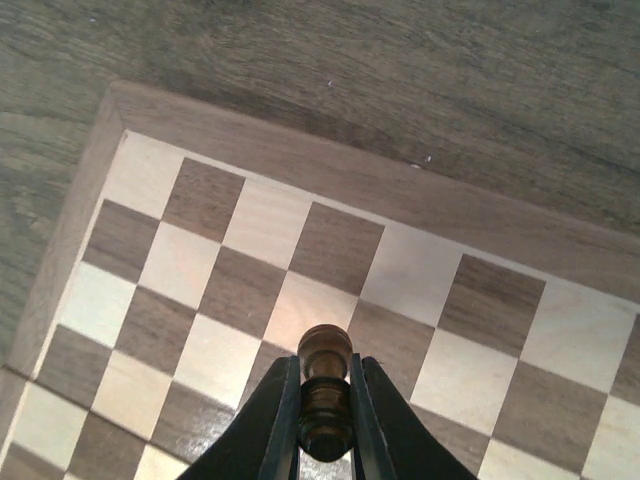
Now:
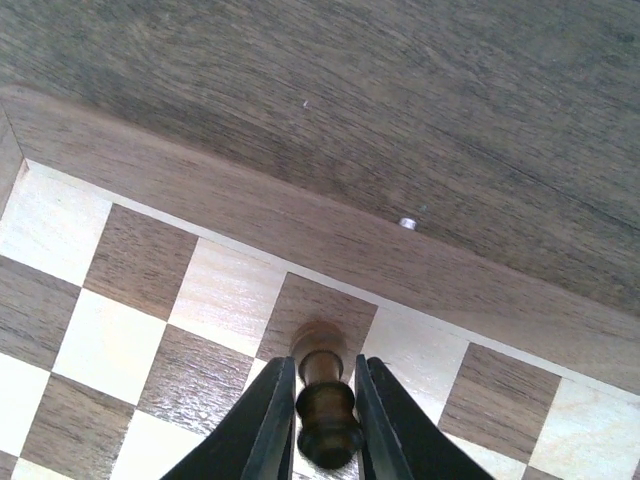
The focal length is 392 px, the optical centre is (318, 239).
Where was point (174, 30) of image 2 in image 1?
[230, 37]
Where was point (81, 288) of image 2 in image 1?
[160, 221]
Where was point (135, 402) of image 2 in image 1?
[196, 307]
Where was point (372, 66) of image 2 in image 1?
[382, 50]
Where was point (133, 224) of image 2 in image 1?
[198, 171]
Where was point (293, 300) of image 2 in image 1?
[317, 223]
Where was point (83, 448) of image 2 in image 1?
[158, 342]
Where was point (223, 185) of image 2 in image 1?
[264, 139]
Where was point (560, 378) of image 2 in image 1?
[544, 283]
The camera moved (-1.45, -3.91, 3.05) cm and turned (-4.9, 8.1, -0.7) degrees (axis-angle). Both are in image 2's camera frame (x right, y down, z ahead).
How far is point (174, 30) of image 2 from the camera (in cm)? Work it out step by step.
Match in image 1: (230, 37)
Lens distortion: small
Without the rotation = (230, 37) rotated by (4.9, -8.1, 0.7) degrees = (166, -19)
Disparity in y = -19 - 30 = -49 px
Pixels from centre = -19 - 239 = -258 px
Depth = (focal length * move down - pixels from centre * move ahead) / disparity = (392 * (-3.91) - (-258) * 3.05) / (-49) = (-1532.72 - (-786.9)) / (-49) = -745.82 / (-49) = 15.2 cm
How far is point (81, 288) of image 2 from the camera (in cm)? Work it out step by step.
Match in image 1: (160, 221)
Lens distortion: small
Without the rotation = (160, 221) rotated by (4.9, -8.1, 0.7) degrees = (90, 182)
Disparity in y = 182 - 288 = -106 px
Pixels from centre = 182 - 239 = -57 px
Depth = (focal length * move down - pixels from centre * move ahead) / disparity = (392 * (-3.91) - (-57) * 3.05) / (-106) = (-1532.72 - (-173.85)) / (-106) = -1358.87 / (-106) = 12.8 cm
